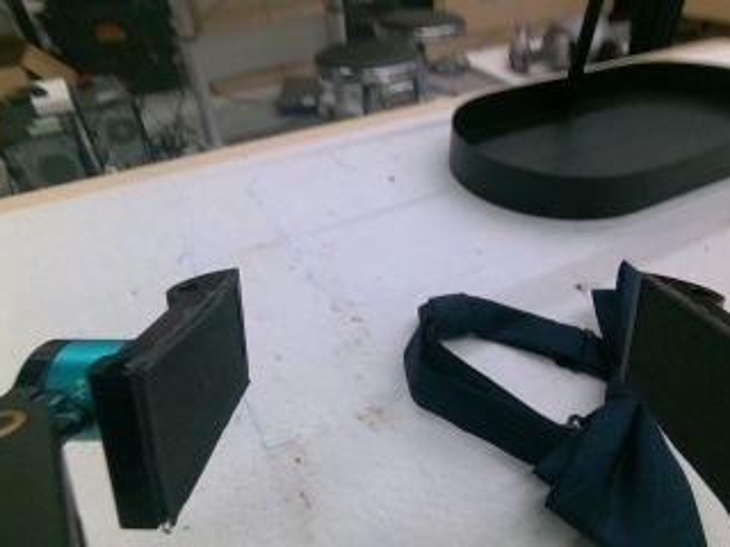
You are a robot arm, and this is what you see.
Which is closest to the camera between pixel 229,436 and pixel 514,44? Answer: pixel 229,436
camera to pixel 163,30 longer than camera to pixel 265,479? Answer: yes
please estimate depth for pixel 224,121 Answer: 223.4cm
